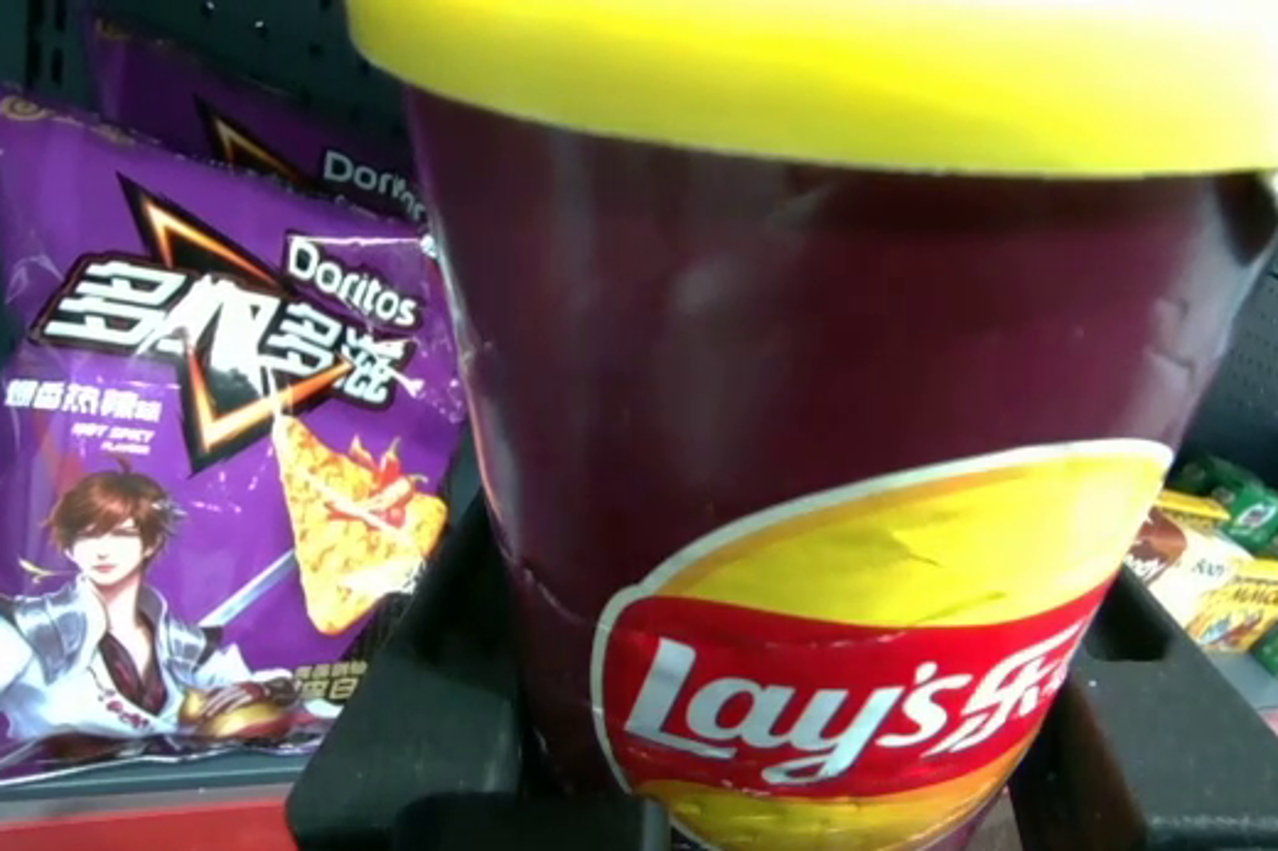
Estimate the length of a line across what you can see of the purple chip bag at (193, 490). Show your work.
Real size ≈ 20.7 cm
Endpoints: (167, 755), (225, 170)
Size in the image = √((225 − 167)² + (755 − 170)²) = 588 px
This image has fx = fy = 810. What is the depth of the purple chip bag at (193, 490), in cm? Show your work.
Depth = focal length × real size / size in the image = 810 × 20.7 / 588 = 28.5 cm
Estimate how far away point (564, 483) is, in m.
0.060
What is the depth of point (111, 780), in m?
0.280
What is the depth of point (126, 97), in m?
0.335
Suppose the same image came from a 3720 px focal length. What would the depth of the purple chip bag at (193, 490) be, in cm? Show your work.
Depth = focal length × real size / size in the image = 3720 × 20.7 / 588 = 131.0 cm
